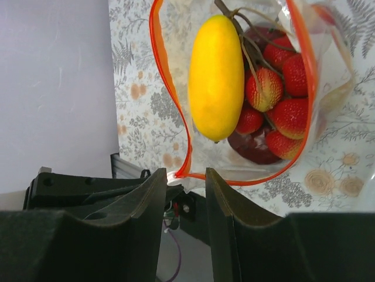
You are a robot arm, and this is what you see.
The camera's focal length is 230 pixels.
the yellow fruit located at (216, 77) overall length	119mm.
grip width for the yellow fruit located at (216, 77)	52mm.
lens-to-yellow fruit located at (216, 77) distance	203mm.
